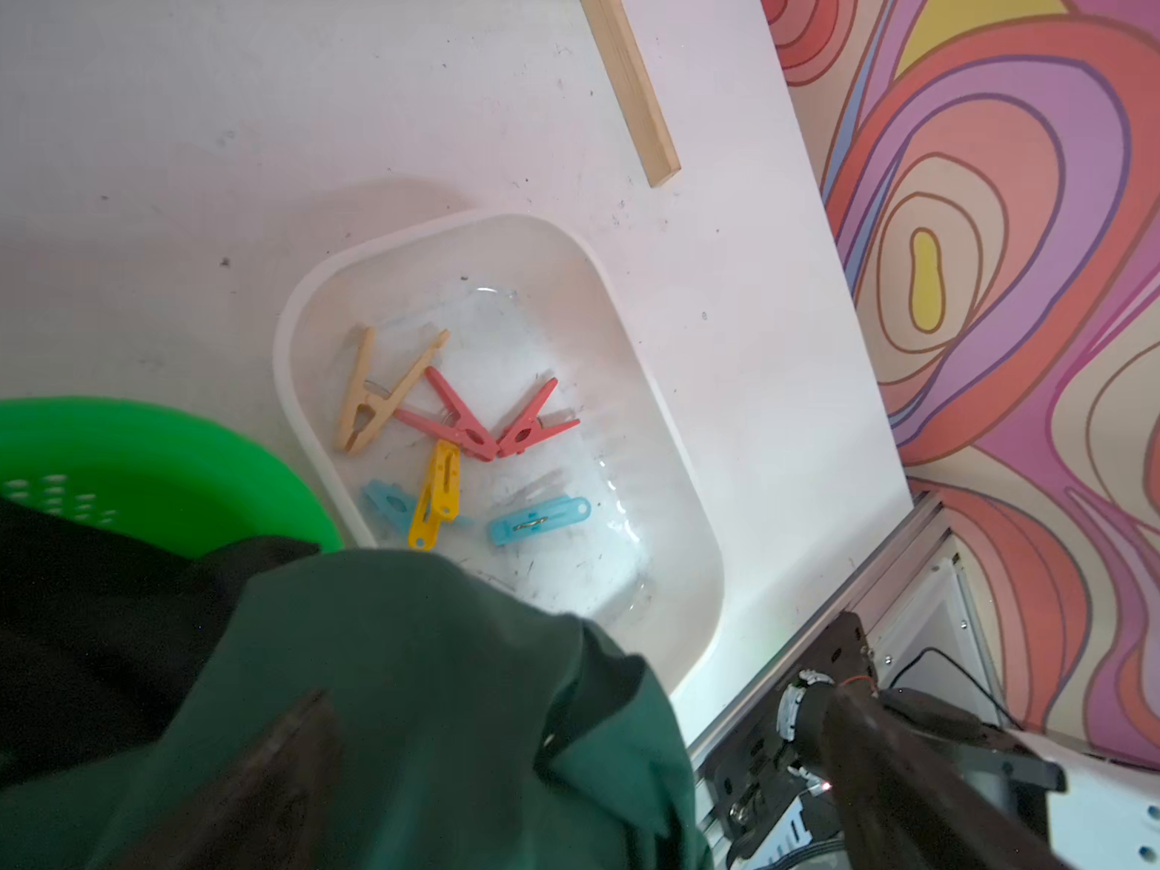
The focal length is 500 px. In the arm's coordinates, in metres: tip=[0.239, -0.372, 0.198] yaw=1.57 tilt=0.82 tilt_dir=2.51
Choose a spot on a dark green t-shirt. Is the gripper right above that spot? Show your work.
Dark green t-shirt: pixel (399, 693)
Going straight down, the gripper lands at: (505, 676)
Offset right in the picture ≈ -0.024 m
Offset up in the picture ≈ -0.002 m
Picture right, in the arm's axes = (cos(yaw), sin(yaw)) = (cos(1.57), sin(1.57)) = (0.001, 1.000)
Picture up, in the arm's axes = (-sin(yaw), cos(yaw)) = (-1.000, 0.001)
Move = offset right × picture right + offset up × picture up = -0.024 × (0.001, 1.000) + (-0.002) × (-1.000, 0.001) = (0.002, -0.024) m
New position = tip + move = (0.239, -0.372) + (0.002, -0.024) = (0.241, -0.396) m
Distance to move = √(0.002² + (-0.024)²) = 0.024 m
Lined up (within 0.02 m)? 0.024 ≥ 0.02, so no
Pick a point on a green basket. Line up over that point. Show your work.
Green basket: pixel (90, 439)
Going straight down, the gripper lands at: (505, 676)
Offset right in the picture ≈ -0.093 m
Offset up in the picture ≈ 0.055 m
Picture right, in the arm's axes = (cos(yaw), sin(yaw)) = (cos(1.57), sin(1.57)) = (0.001, 1.000)
Picture up, in the arm's axes = (-sin(yaw), cos(yaw)) = (-1.000, 0.001)
Move = offset right × picture right + offset up × picture up = -0.093 × (0.001, 1.000) + 0.055 × (-1.000, 0.001) = (-0.055, -0.093) m
New position = tip + move = (0.239, -0.372) + (-0.055, -0.093) = (0.184, -0.465) m
Distance to move = √((-0.055)² + (-0.093)²) = 0.108 m
Lined up to begin with (within 0.02 m)? 0.108 ≥ 0.02, so no
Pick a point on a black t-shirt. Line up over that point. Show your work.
Black t-shirt: pixel (14, 616)
Going straight down, the gripper lands at: (505, 676)
Offset right in the picture ≈ -0.102 m
Offset up in the picture ≈ 0.014 m
Picture right, in the arm's axes = (cos(yaw), sin(yaw)) = (cos(1.57), sin(1.57)) = (0.001, 1.000)
Picture up, in the arm's axes = (-sin(yaw), cos(yaw)) = (-1.000, 0.001)
Move = offset right × picture right + offset up × picture up = -0.102 × (0.001, 1.000) + 0.014 × (-1.000, 0.001) = (-0.014, -0.102) m
New position = tip + move = (0.239, -0.372) + (-0.014, -0.102) = (0.225, -0.474) m
Distance to move = √((-0.014)² + (-0.102)²) = 0.103 m
Lined up to begin with (within 0.02 m)? 0.103 ≥ 0.02, so no
